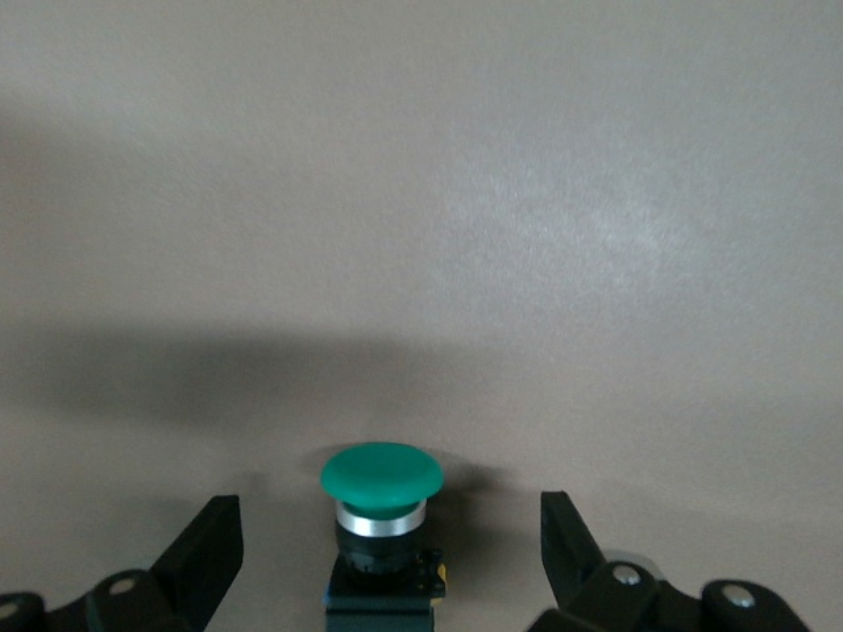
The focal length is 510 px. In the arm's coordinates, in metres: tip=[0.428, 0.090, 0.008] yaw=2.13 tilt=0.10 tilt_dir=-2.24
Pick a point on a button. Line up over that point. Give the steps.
Button: pixel (382, 481)
Going straight down, the gripper lands at: (391, 503)
Error right in the picture ≈ -0.002 m
Error up in the picture ≈ 0.010 m
Picture right, in the arm's axes = (cos(yaw), sin(yaw)) = (cos(2.13), sin(2.13)) = (-0.531, 0.848)
Picture up, in the arm's axes = (-sin(yaw), cos(yaw)) = (-0.848, -0.531)
Move = error right * picture right + error up * picture up = -0.002 * (-0.531, 0.848) + 0.010 * (-0.848, -0.531) = (-0.007, -0.007) m
New position = tip + move = (0.428, 0.090) + (-0.007, -0.007) = (0.421, 0.083) m
Length of the move = sqrt((-0.007)^2 + (-0.007)^2) = 0.010 m
Lined up already (within 0.02 m)? 0.010 < 0.02, so yes
